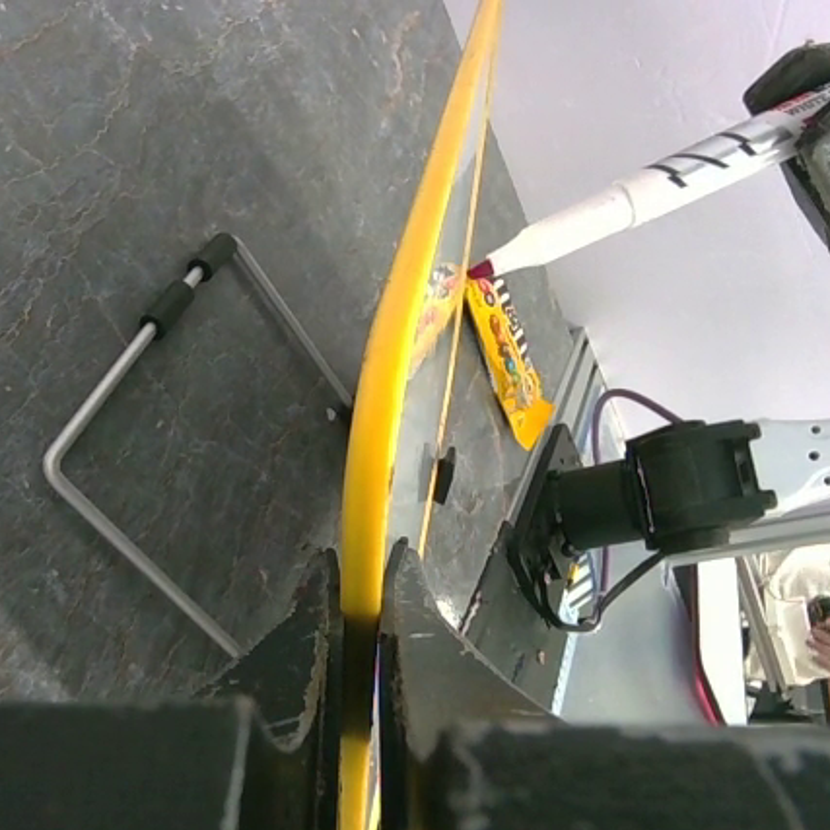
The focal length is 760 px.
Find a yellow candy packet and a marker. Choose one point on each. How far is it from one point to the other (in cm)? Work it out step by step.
Yellow candy packet: at (502, 339), depth ≈ 55.3 cm
Marker: at (757, 144), depth ≈ 14.6 cm
Difference in the image plane ≈ 3.7 cm
Depth difference = 55.3 - 14.6 = 40.7 cm
Straight-line distance = sqrt(difference in the image plane^2 + depth difference^2) = sqrt(3.7^2 + 40.7^2) = 40.9 cm
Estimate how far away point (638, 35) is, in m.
0.668
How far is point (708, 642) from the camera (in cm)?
94.3
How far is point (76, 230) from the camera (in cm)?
26.1
